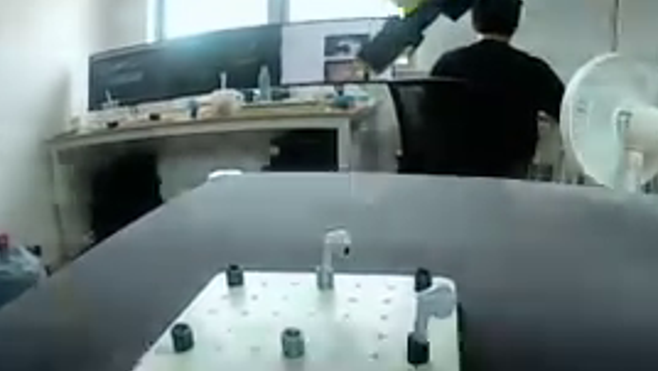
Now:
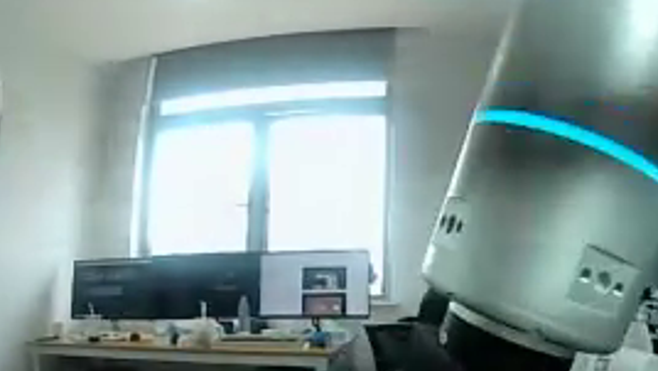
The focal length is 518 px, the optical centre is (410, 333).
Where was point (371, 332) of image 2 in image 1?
[394, 91]
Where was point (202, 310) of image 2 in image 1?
[222, 82]
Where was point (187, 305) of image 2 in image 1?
[207, 80]
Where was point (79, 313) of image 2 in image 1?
[97, 104]
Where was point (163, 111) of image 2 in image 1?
out of view
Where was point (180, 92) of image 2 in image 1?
out of view
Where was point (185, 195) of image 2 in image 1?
out of view
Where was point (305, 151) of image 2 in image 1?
out of view
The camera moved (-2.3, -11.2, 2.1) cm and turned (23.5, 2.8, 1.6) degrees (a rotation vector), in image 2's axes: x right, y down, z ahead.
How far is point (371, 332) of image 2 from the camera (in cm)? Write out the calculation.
Same point in image 1: (394, 91)
Lens distortion: too large to triangulate
Estimated depth ≈ 180.6 cm
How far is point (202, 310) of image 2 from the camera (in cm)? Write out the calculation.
Same point in image 1: (222, 82)
Lens distortion: too large to triangulate
Estimated depth ≈ 254.0 cm
